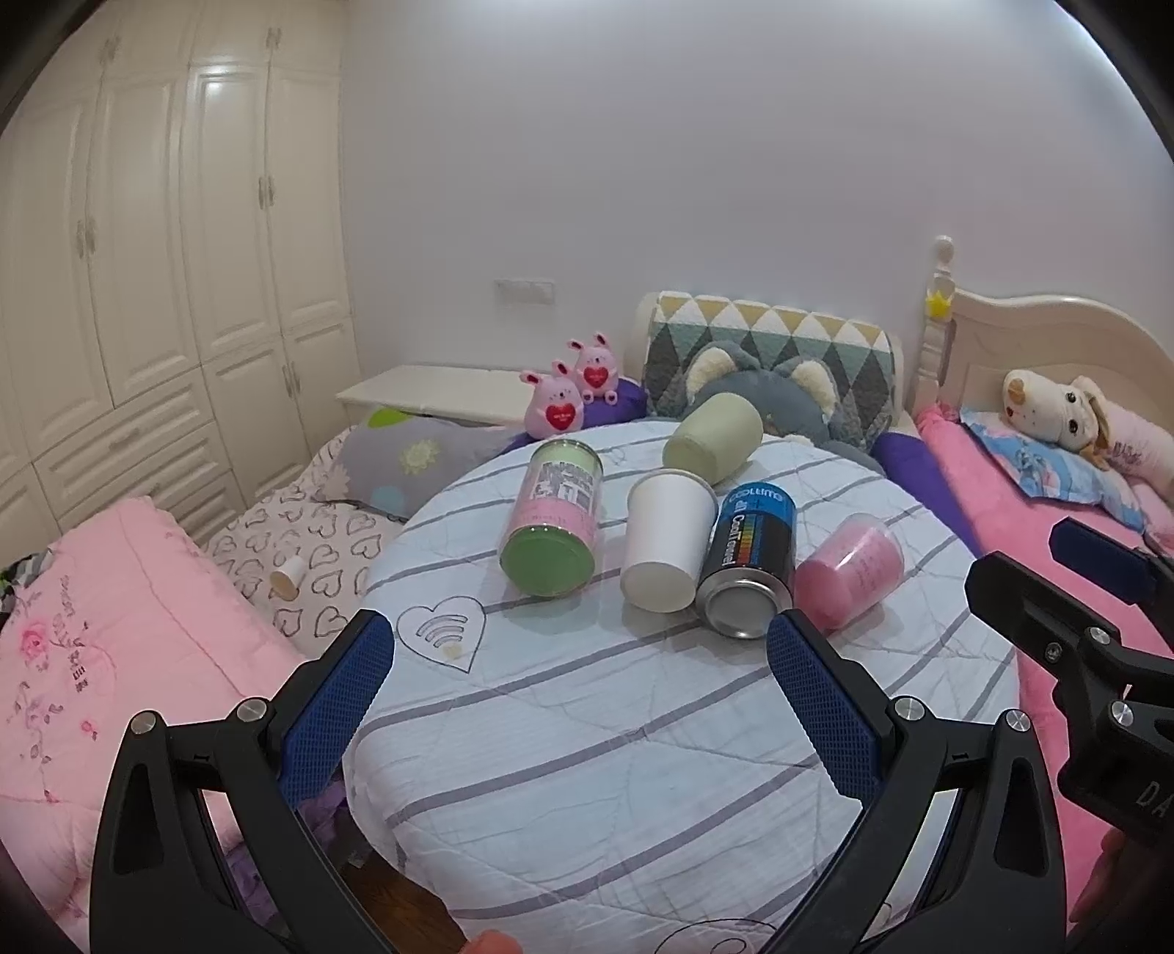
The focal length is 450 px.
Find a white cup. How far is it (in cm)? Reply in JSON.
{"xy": [670, 505], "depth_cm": 31.5}
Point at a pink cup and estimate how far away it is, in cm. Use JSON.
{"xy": [858, 564], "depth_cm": 25.7}
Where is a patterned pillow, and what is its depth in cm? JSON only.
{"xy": [858, 352], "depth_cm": 94.6}
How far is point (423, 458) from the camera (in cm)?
115.1
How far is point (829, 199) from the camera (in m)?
0.90
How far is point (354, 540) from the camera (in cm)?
106.1
